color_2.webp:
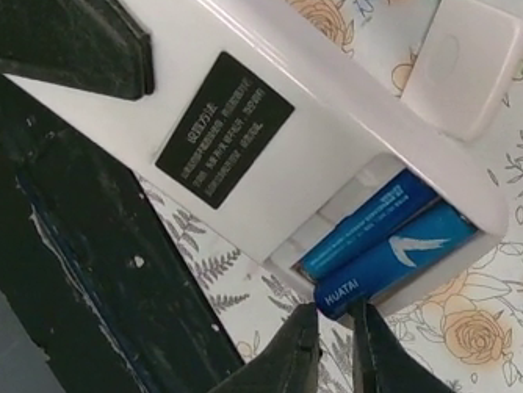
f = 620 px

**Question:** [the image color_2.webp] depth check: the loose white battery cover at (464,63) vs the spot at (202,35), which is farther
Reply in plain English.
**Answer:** The loose white battery cover at (464,63) is further.

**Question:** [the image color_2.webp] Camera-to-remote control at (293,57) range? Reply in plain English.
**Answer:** Somewhere near 11.3 centimetres.

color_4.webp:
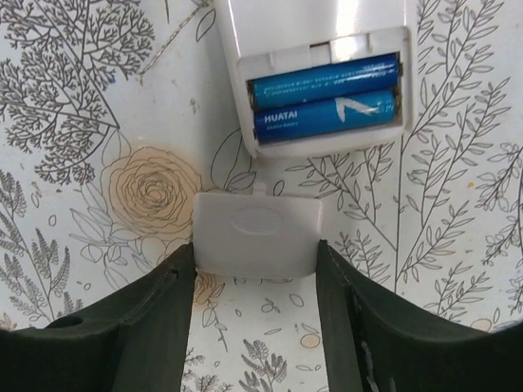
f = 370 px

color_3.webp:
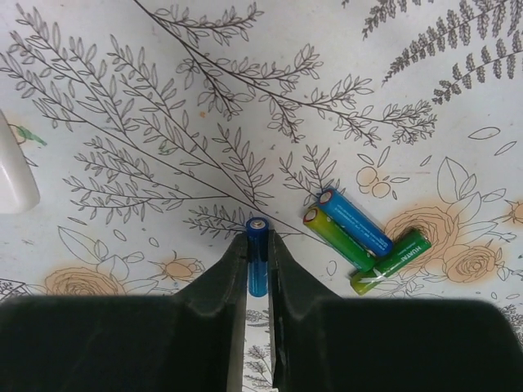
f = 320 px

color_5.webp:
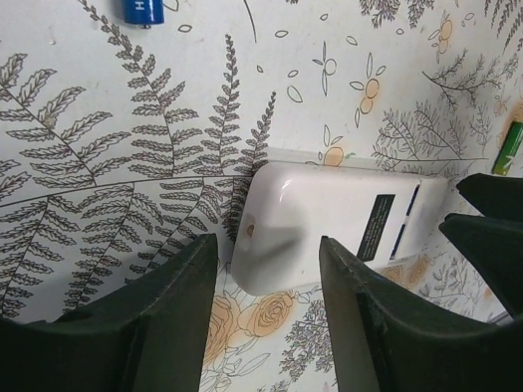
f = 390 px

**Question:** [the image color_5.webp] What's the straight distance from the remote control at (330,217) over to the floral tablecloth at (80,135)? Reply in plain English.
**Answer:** About 10.0 centimetres.

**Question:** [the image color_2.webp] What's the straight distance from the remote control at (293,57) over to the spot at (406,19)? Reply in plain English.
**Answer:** It comes to 14.1 centimetres.

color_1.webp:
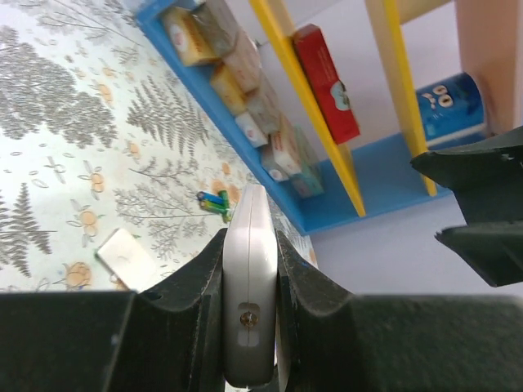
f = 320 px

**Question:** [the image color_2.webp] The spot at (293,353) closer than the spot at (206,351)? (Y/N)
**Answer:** Y

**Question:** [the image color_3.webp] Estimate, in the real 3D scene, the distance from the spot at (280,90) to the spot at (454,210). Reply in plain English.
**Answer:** Estimated: 10.1 centimetres.

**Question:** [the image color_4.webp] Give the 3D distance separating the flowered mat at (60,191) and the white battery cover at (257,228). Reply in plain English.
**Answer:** Roughly 7.9 centimetres.

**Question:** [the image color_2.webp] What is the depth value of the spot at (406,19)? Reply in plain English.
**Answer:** Around 23.7 centimetres.

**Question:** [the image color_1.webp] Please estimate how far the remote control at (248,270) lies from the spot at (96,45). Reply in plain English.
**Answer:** Looks like 31.5 centimetres.

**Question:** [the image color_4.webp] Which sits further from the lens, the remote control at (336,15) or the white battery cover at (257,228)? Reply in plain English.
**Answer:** My answer is the white battery cover.

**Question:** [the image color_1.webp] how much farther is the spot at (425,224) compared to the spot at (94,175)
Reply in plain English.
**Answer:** I'd say 44.3 centimetres.

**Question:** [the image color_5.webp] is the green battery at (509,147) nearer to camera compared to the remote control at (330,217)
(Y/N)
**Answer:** N

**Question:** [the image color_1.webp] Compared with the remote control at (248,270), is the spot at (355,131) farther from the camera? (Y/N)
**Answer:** Y

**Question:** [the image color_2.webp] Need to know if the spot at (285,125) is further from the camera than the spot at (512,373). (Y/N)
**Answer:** N

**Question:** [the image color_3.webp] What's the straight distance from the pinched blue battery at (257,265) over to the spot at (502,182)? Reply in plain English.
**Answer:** I'd say 11.7 centimetres.

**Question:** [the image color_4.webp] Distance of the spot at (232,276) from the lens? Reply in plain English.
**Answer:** 16.0 centimetres.

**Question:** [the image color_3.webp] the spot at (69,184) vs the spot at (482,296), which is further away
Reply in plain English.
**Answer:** It's the spot at (482,296).

